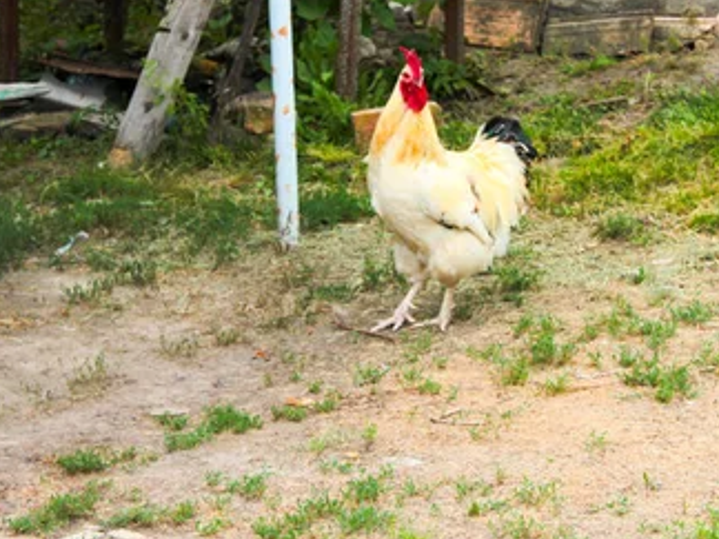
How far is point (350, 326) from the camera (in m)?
6.828
